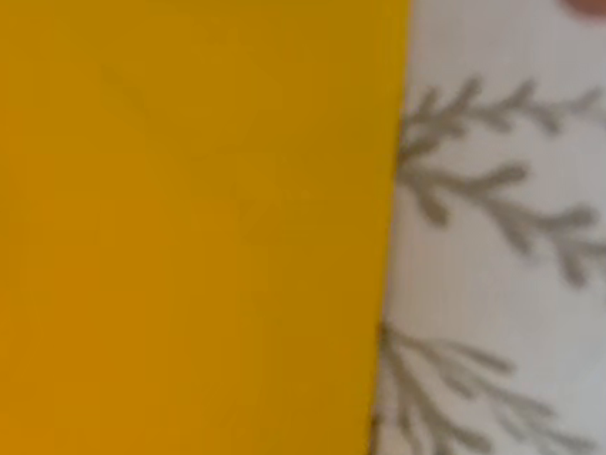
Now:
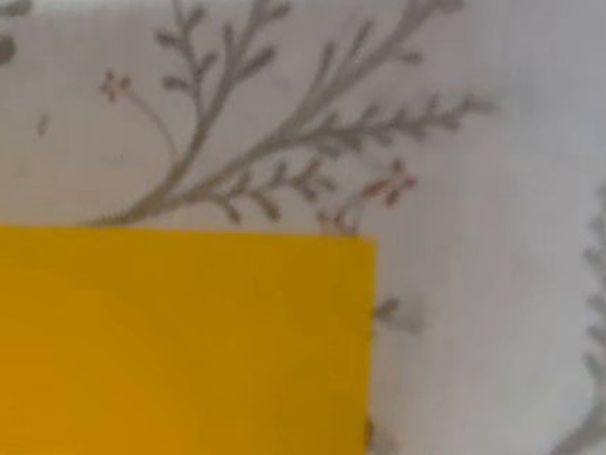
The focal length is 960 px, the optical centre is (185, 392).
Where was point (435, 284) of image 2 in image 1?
out of view
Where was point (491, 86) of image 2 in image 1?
out of view
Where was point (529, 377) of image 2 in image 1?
out of view
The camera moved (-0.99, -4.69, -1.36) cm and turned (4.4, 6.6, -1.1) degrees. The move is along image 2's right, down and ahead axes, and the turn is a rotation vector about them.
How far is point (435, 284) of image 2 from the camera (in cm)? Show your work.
Match in image 1: out of view, so can't triangulate
Estimated depth ≈ 7.8 cm
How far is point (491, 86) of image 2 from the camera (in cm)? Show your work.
Match in image 1: out of view, so can't triangulate
Estimated depth ≈ 7.5 cm
